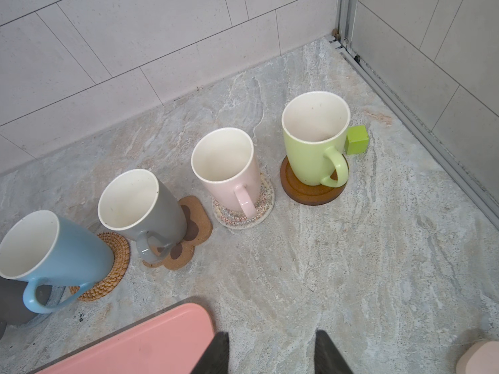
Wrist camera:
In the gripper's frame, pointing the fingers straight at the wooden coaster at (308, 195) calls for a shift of 2.3 in to the right and 1.8 in down.
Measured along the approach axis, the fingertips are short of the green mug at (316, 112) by 10.9 in.
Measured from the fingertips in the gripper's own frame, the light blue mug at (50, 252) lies 10.2 in to the left, 2.8 in down and 6.1 in forward.
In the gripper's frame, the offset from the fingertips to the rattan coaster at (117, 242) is 10.1 in to the left, 4.9 in down and 10.1 in forward.
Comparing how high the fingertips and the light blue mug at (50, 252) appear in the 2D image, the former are lower.
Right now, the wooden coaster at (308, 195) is 10.8 in from the gripper tips.
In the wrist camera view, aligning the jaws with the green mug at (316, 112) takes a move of 2.6 in to the right and 2.5 in up.
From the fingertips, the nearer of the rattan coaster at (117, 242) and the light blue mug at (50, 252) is the light blue mug.
